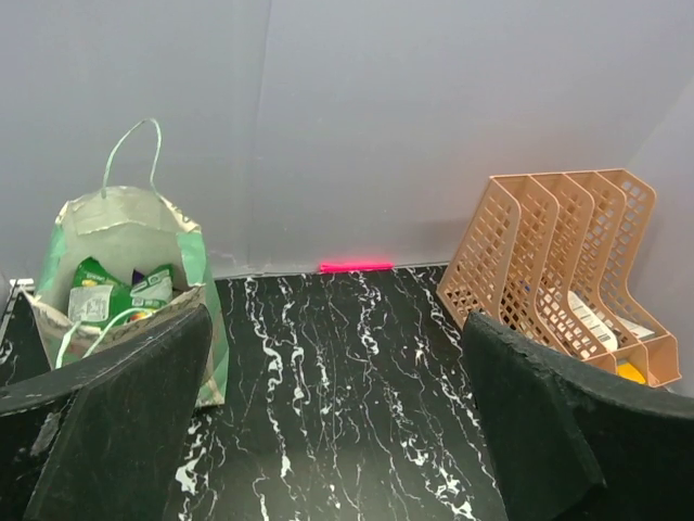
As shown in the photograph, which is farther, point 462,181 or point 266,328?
point 462,181

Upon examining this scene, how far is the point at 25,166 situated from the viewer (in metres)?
0.586

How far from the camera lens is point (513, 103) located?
0.733 metres

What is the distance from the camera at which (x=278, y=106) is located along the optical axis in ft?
2.065

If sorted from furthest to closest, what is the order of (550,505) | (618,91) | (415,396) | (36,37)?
(618,91) → (415,396) → (36,37) → (550,505)

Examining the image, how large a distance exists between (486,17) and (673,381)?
689 mm

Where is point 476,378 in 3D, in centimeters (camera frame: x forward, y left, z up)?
(13.1, -4.2, -3.5)

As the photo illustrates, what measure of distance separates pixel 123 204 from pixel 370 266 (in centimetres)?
48.9

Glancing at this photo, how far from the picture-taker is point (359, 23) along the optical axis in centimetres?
58.1

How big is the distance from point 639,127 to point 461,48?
46.8 cm

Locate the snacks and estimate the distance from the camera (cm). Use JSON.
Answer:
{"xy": [95, 295], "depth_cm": 50.5}

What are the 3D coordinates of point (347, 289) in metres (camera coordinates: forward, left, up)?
(0.827, -0.016, -0.050)

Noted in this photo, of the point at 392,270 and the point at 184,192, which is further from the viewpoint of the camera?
the point at 392,270

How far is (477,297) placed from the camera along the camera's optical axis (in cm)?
75.1

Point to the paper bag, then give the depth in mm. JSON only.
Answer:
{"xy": [121, 223], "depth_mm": 554}

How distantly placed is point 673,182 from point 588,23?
14.15 inches

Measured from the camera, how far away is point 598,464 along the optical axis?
70 millimetres

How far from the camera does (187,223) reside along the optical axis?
0.520 meters

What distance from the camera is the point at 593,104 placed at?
0.779 m
